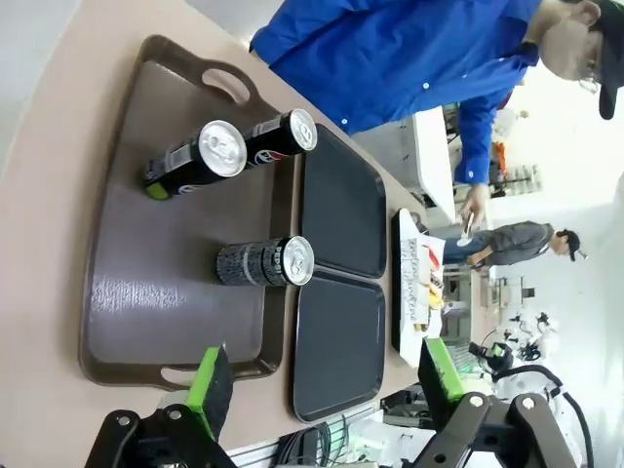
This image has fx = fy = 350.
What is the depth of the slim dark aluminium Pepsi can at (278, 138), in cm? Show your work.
Real size ≈ 4.8 cm
Edges: (272, 119), (284, 157)
Apparent size = √((284 − 272)² + (157 − 119)²) = 40 px
Distance from the camera = focal length × real size ÷ apparent size = 350 × 4.8 ÷ 40 = 42.0 cm
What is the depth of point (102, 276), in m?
0.30
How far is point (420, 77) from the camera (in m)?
0.63
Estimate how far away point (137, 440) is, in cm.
8.4
